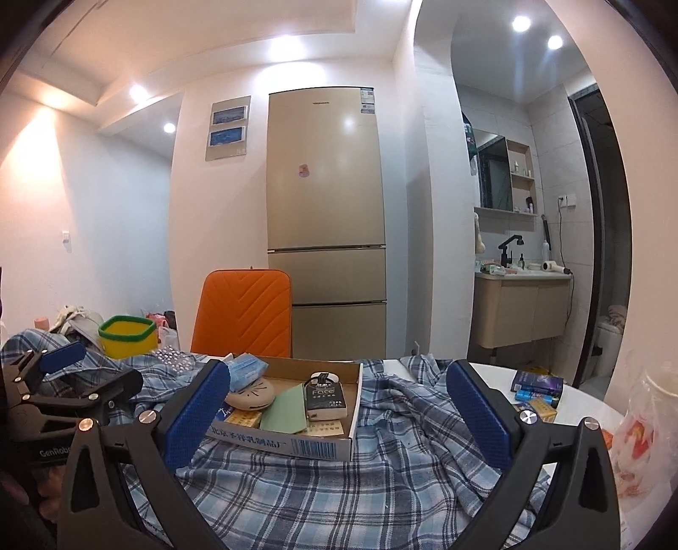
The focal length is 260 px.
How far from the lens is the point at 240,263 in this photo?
1.637 m

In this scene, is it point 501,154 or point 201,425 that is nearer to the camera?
point 201,425

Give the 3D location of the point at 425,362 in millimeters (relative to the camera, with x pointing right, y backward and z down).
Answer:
(162, -453, 144)

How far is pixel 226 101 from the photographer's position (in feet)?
4.760

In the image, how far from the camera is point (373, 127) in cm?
103.9

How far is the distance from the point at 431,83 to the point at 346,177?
0.816 m

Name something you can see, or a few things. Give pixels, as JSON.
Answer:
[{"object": "white desk", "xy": [572, 398]}]

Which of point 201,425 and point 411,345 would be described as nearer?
point 201,425

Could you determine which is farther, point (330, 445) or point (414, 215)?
point (414, 215)

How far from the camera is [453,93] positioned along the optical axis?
3.473ft

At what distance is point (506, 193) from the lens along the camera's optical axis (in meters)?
1.494

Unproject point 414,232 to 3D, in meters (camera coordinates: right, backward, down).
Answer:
(0.450, -1.477, -0.317)

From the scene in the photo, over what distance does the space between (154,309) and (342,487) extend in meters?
3.560

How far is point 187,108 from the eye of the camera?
1.452 meters

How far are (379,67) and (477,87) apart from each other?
829 millimetres

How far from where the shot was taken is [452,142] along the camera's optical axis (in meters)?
1.111

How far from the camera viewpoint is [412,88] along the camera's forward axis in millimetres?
1149

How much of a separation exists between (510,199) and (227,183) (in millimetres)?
1988
